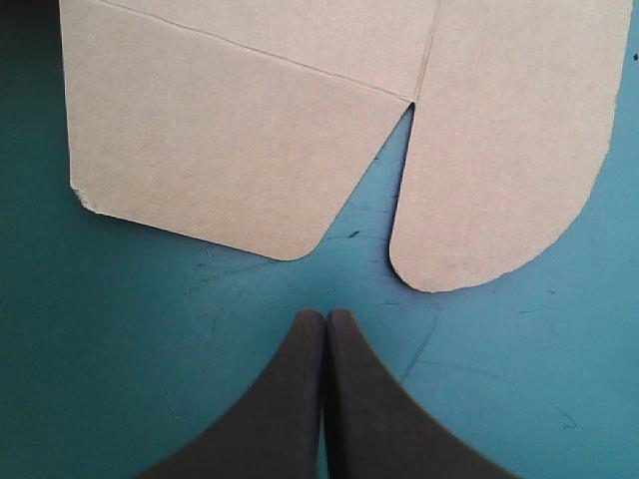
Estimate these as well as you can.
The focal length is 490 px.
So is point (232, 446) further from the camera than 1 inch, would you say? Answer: yes
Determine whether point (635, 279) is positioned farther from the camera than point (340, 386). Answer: yes
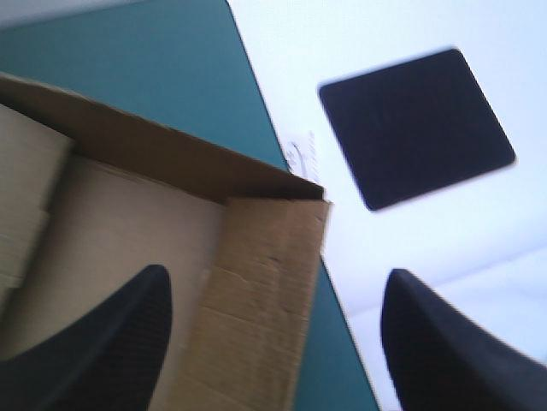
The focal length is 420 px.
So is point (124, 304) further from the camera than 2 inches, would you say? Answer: yes
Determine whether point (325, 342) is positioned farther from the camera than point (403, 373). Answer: yes
